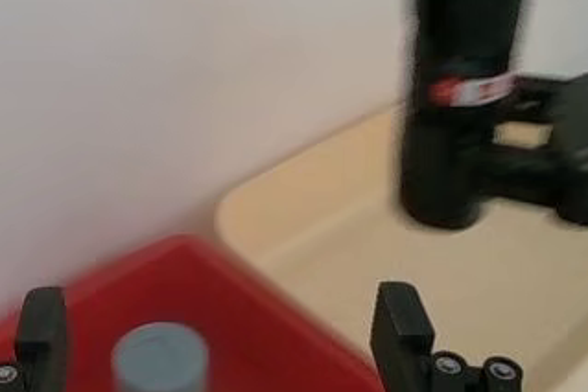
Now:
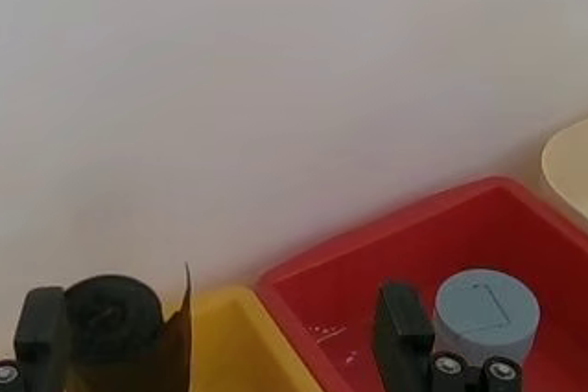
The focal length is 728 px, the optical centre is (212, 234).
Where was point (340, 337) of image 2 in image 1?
out of view
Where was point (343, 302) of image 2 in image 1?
hidden
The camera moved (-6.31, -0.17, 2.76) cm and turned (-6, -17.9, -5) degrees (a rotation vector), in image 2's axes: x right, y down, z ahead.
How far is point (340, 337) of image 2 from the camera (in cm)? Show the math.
Match in image 1: out of view, so can't triangulate
Depth by eye ~ 45.4 cm
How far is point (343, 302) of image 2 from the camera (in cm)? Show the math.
Match in image 1: hidden, so can't triangulate
Depth by eye ~ 44.7 cm
